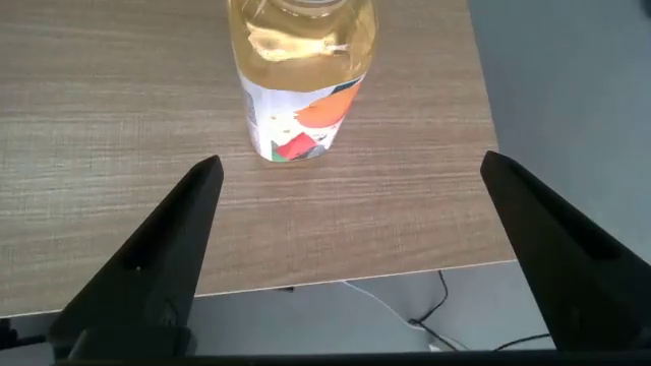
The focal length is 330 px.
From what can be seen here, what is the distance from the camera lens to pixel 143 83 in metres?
0.26

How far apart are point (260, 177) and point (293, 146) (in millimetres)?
55

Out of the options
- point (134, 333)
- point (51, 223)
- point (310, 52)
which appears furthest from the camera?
point (51, 223)

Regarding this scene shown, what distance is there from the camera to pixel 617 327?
66 millimetres

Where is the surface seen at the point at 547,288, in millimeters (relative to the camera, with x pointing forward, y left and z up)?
(87, -59, -28)

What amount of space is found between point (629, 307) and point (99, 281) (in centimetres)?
10.7

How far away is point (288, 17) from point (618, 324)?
0.13 m

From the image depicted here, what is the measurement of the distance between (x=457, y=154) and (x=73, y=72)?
320 millimetres

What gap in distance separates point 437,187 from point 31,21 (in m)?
0.35

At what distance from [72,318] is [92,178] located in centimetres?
21.5

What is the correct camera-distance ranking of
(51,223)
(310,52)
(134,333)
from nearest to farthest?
(134,333) < (310,52) < (51,223)

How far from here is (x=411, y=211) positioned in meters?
0.28

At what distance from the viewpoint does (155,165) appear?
0.820 feet

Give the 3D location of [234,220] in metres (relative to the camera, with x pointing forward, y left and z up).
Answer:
(0.253, 0.067, -0.030)

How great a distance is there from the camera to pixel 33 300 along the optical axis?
217 millimetres

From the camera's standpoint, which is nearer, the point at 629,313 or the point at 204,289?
the point at 629,313

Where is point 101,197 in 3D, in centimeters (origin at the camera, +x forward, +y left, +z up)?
(23.8, 15.9, -1.3)

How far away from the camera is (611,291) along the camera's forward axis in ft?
0.22

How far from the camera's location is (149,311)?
2.62 inches

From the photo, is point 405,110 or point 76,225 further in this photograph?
point 405,110

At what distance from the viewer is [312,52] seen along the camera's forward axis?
0.435 feet

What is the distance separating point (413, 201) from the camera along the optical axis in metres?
0.28

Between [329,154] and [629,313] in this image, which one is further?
[329,154]
